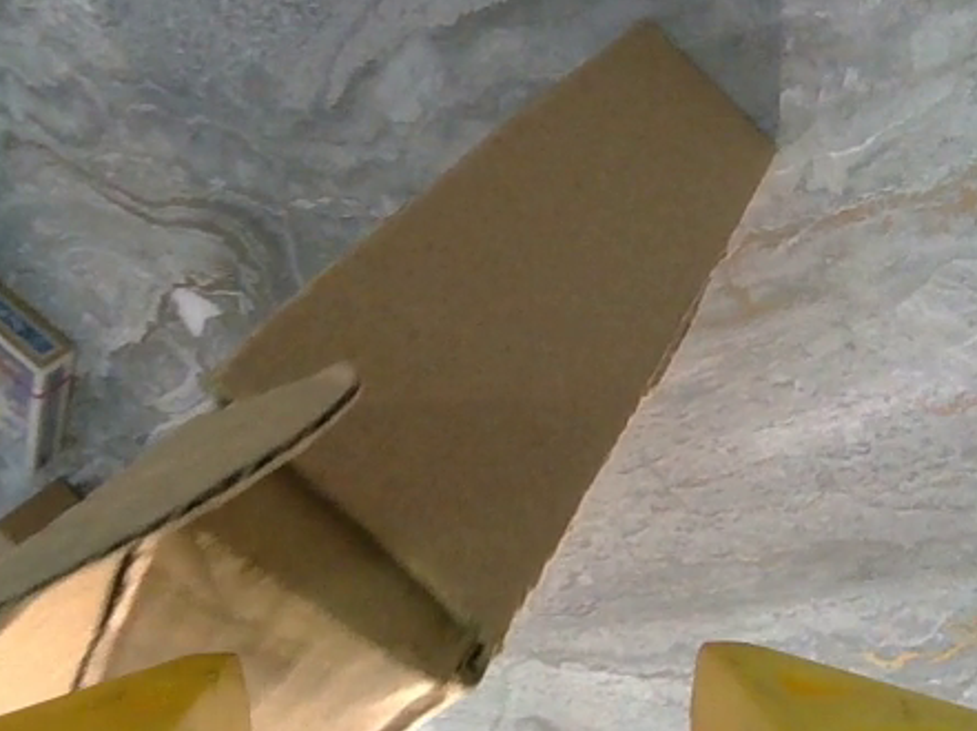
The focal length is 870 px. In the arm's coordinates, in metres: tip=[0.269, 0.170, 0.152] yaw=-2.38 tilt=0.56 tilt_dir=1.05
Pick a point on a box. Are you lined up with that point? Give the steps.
Box: pixel (3, 362)
Spot straight below the gripper: (786, 221)
Gap right in the image ≈ -0.291 m
Gap up in the image ≈ -0.116 m
Image right, in the arm's axes = (cos(yaw), sin(yaw)) = (cos(-2.38), sin(-2.38)) = (-0.724, -0.690)
Image up, in the arm's axes = (-sin(yaw), cos(yaw)) = (0.690, -0.724)
Move = gap right × image right + gap up × image up = -0.291 × (-0.724, -0.690) + (-0.116) × (0.690, -0.724) = (0.131, 0.285) m
New position = tip + move = (0.269, 0.170) + (0.131, 0.285) = (0.400, 0.455) m
Length of the move = √(0.131² + 0.285²) = 0.314 m
Lined up (within 0.02 m)? 0.314 ≥ 0.02, so no
